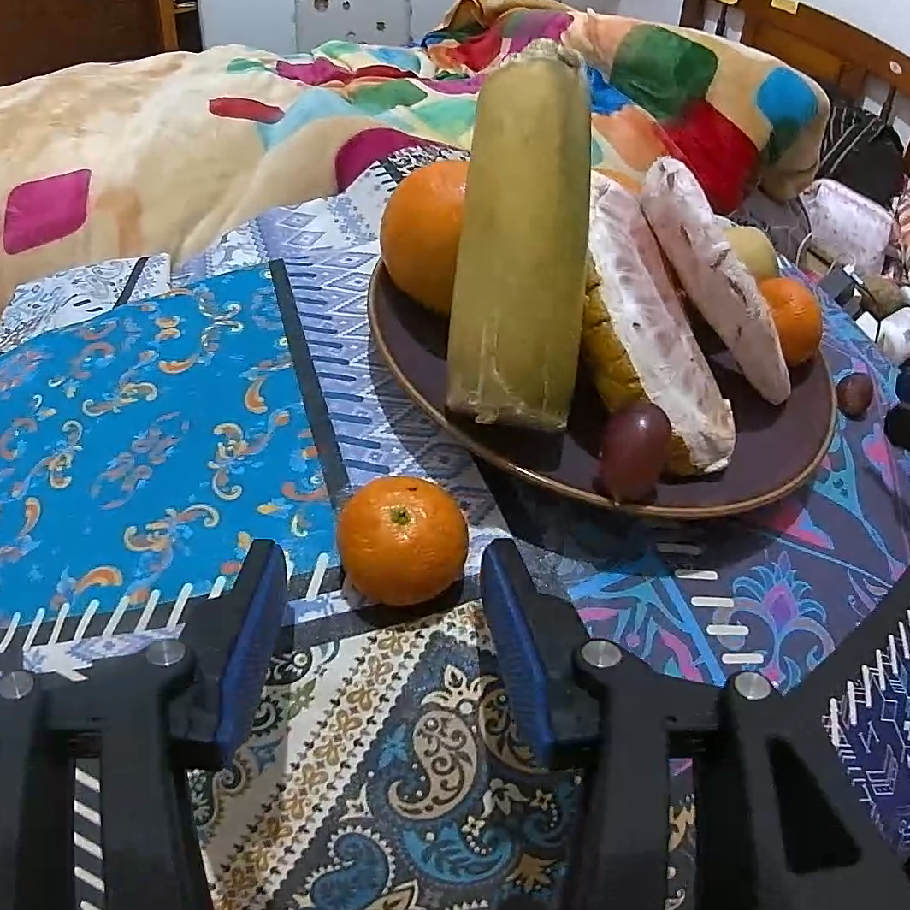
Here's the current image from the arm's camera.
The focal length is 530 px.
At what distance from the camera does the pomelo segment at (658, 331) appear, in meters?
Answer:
0.137 meters
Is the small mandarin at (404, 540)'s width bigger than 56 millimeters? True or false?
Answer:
false
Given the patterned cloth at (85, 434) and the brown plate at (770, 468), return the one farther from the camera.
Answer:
the patterned cloth
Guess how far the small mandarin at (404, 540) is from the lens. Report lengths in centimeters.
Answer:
12.1 centimeters
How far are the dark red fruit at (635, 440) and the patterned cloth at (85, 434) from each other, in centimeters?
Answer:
18.3 centimeters
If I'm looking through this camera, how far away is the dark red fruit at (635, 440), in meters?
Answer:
0.124 meters
